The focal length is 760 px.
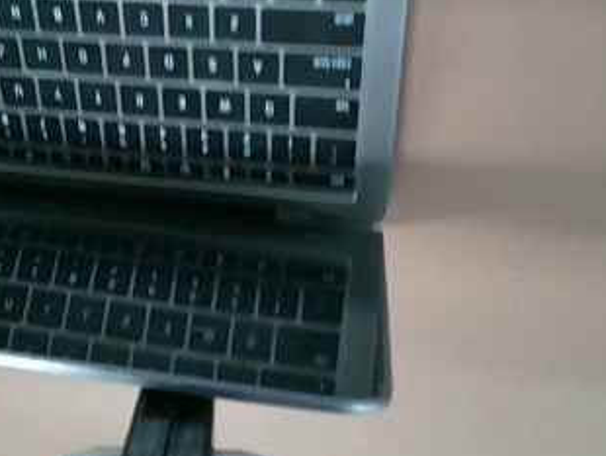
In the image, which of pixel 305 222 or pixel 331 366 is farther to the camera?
pixel 305 222

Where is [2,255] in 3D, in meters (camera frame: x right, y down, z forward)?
(-0.108, 0.010, 0.266)

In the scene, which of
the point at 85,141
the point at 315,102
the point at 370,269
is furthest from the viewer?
the point at 85,141

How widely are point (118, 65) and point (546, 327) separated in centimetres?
23.2

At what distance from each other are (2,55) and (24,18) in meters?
0.02

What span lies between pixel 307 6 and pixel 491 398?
0.23 m

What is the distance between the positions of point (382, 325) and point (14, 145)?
196 millimetres

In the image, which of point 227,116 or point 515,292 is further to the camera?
point 515,292

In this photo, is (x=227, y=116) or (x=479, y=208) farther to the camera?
(x=479, y=208)

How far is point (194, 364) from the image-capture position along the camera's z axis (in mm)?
211

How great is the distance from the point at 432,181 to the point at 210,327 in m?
0.14

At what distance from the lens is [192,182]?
341mm

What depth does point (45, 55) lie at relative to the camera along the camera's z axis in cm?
31.1

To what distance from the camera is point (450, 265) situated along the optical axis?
359 millimetres

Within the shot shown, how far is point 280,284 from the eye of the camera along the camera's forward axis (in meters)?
0.27

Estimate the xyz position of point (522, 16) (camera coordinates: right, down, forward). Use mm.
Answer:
(84, -81, 290)

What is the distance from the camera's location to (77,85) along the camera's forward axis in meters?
0.32

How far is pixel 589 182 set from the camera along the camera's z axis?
32.8 centimetres

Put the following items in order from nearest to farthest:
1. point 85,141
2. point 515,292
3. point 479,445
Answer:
point 85,141 < point 515,292 < point 479,445

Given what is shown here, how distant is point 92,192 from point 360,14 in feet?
0.50

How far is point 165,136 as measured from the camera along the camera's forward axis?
327mm

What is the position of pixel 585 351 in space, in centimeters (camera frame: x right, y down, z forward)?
(13.2, 5.7, 37.8)

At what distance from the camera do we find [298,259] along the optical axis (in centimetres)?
29.4
